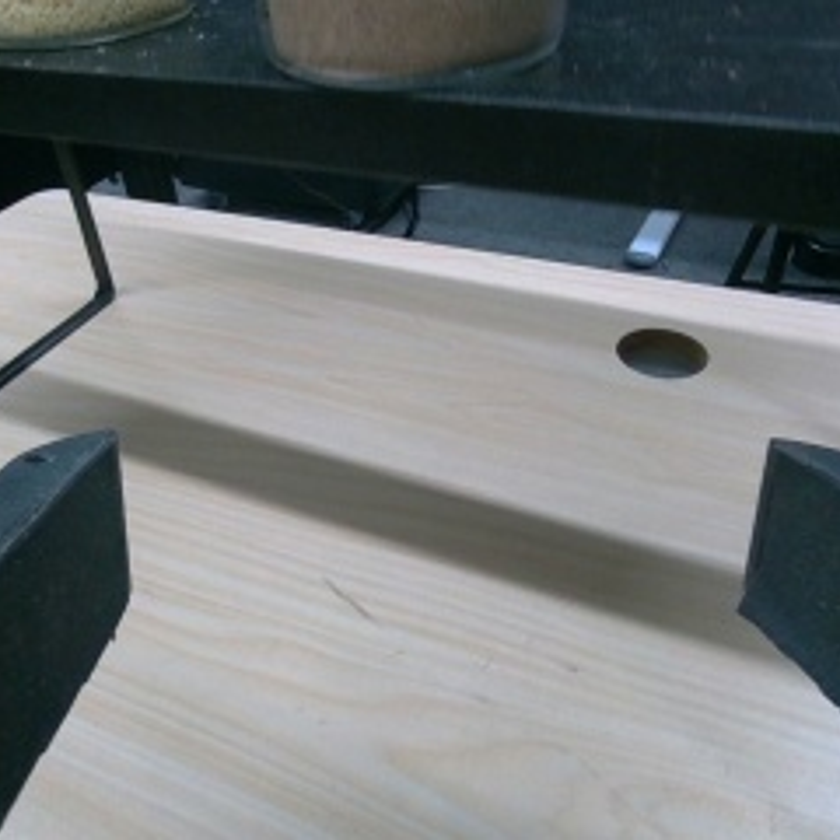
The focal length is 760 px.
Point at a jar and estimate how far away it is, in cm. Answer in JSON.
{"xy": [337, 43], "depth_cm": 13.1}
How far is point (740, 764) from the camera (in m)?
0.25
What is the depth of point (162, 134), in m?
0.16
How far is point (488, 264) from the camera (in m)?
0.52
